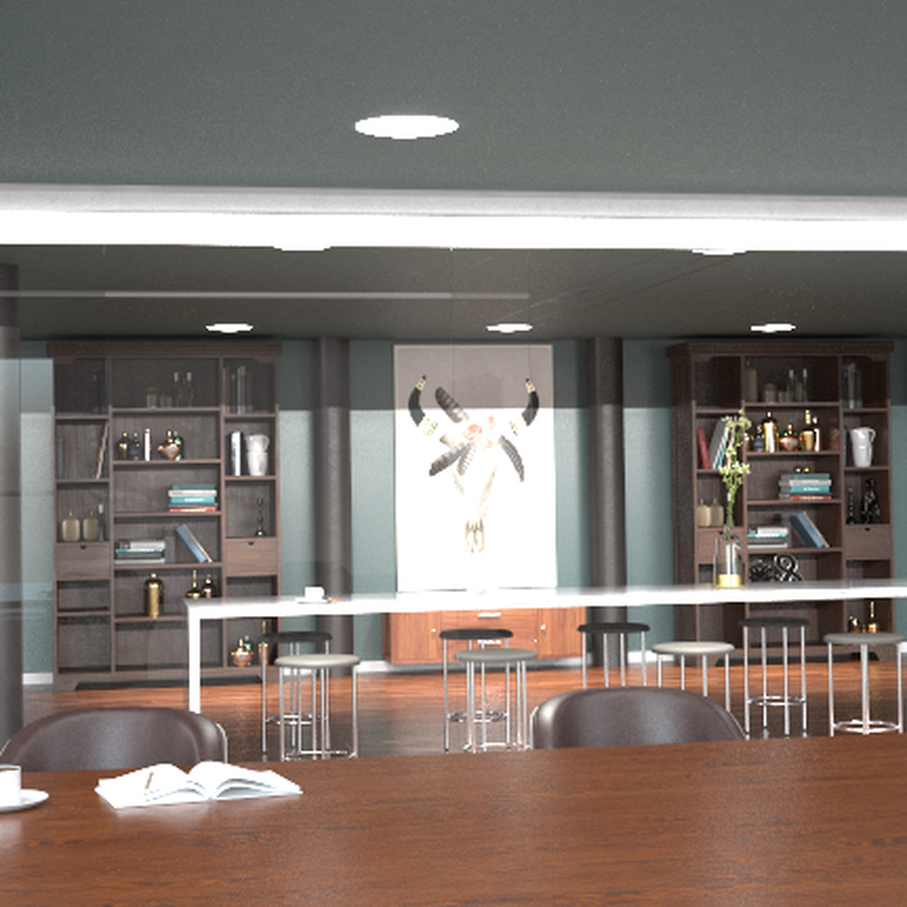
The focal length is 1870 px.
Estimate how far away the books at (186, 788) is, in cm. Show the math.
Opposite edges: (97, 790), (284, 777)
Physical span ≈ 28.9 cm
Span in the image = √((284 − 97)² + (790 − 777)²) = 187 px
Distance = focal length × physical span / span in the image = 1870 × 28.9 / 187 = 289.0 cm
